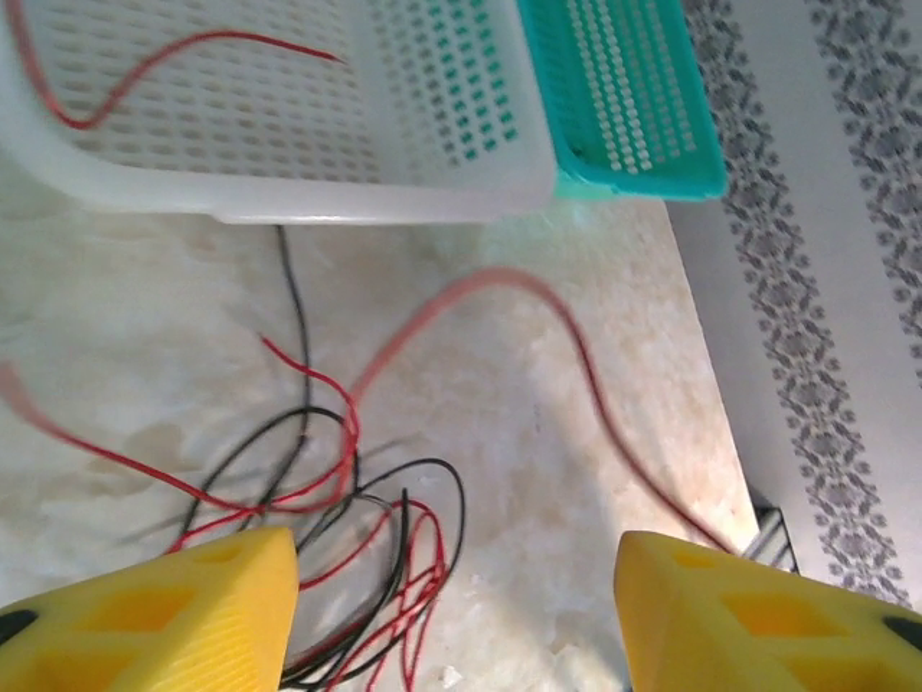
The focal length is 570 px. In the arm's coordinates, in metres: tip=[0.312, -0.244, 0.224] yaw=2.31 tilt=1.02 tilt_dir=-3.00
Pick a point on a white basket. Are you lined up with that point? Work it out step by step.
White basket: pixel (427, 129)
Where the gripper would land, going straight down: (126, 544)
Offset right in the image ~ 0.119 m
Offset up in the image ~ 0.251 m
Image right, in the arm's axes = (cos(yaw), sin(yaw)) = (cos(2.31), sin(2.31)) = (-0.674, 0.739)
Image up, in the arm's axes = (-sin(yaw), cos(yaw)) = (-0.739, -0.674)
Move = offset right * image right + offset up * image up = 0.119 * (-0.674, 0.739) + 0.251 * (-0.739, -0.674) = (-0.266, -0.081) m
New position = tip + move = (0.312, -0.244) + (-0.266, -0.081) = (0.046, -0.325) m
Distance to move = sqrt((-0.266)**2 + (-0.081)**2) = 0.278 m
Lined up (within 0.02 m)? 0.278 >= 0.02, so no
